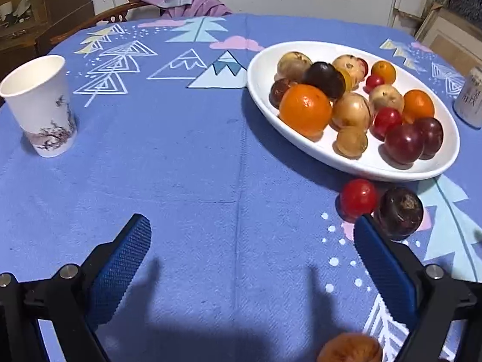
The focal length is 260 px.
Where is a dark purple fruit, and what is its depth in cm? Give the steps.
Location: (325, 78)
Edges: (319, 90), (334, 66)
Span in pixels = sqrt((334 - 319)^2 + (90 - 66)^2) = 28 px
True span: about 2.6 cm
Depth = focal length * true span / span in pixels = 260 * 2.6 / 28 = 24.1 cm
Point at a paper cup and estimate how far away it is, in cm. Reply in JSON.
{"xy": [40, 107], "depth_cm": 17.2}
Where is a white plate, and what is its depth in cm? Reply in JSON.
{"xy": [256, 80], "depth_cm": 26.9}
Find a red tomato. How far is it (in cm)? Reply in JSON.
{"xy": [358, 198], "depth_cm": 17.7}
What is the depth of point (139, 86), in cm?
30.7
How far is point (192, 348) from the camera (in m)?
0.116
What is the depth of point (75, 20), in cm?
89.9
